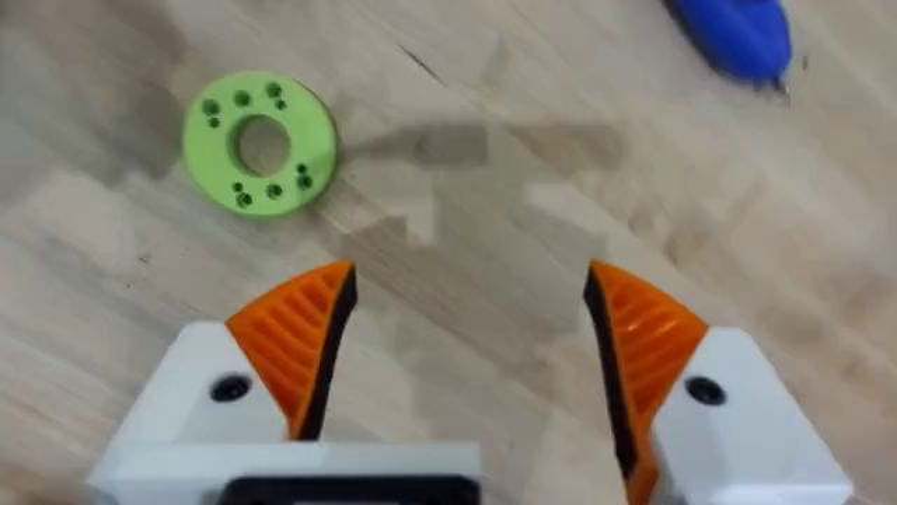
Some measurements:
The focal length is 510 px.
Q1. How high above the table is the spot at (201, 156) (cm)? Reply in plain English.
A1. Its height is 1.8 centimeters.

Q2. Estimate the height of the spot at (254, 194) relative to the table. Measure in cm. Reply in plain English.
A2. Its height is 1.8 centimeters.

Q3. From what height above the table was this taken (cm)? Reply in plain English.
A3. It's 34.6 centimeters up.

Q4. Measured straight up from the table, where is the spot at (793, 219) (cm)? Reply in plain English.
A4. Its height is 0.0 centimeters.

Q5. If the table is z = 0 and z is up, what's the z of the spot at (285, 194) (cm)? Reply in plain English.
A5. It's 1.8 centimeters up.

